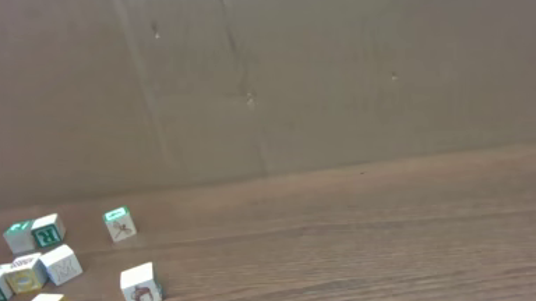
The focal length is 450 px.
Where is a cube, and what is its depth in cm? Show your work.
Position in the image: (143, 291)
Endpoints: (123, 293), (156, 281)
Size in the image = √((156 - 123)² + (293 - 281)²) = 35 px
Physical size ≈ 3.2 cm
Distance = focal length × physical size / size in the image = 450 × 3.2 / 35 = 41.1 cm
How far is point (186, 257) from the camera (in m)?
0.50
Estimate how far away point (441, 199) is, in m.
0.50
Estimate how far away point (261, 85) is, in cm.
59.8
